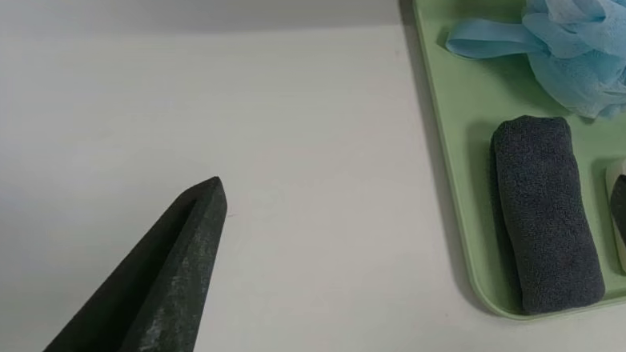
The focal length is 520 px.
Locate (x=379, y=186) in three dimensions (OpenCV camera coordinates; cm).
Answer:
(4.5, 0.7, 34.5)

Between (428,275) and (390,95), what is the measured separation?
129mm

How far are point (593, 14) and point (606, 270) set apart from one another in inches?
6.92

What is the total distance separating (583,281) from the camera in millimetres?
292

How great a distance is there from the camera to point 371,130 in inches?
14.03

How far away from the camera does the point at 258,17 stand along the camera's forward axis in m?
0.373

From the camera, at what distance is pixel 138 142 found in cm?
33.7

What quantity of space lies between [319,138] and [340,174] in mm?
28

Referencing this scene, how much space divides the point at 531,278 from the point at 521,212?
4.2cm

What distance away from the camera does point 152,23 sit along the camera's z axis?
36.2cm

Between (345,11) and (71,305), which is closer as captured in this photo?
(71,305)

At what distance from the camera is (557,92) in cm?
34.8

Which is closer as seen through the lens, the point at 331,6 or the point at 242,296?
the point at 242,296

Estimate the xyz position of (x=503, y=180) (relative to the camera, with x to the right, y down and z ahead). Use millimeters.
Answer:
(125, 3, 325)

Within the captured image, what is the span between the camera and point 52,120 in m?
0.336

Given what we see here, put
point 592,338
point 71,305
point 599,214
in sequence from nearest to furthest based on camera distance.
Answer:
point 71,305
point 592,338
point 599,214

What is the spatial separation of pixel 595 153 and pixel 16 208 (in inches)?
15.31

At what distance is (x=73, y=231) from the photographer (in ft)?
1.038

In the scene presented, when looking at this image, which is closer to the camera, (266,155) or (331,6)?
(266,155)

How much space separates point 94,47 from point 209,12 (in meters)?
0.077

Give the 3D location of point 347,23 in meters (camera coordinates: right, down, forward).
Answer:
(0.026, -0.109, 0.379)

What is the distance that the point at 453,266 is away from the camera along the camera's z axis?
1.096 feet

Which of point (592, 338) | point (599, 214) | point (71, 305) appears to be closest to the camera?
point (71, 305)
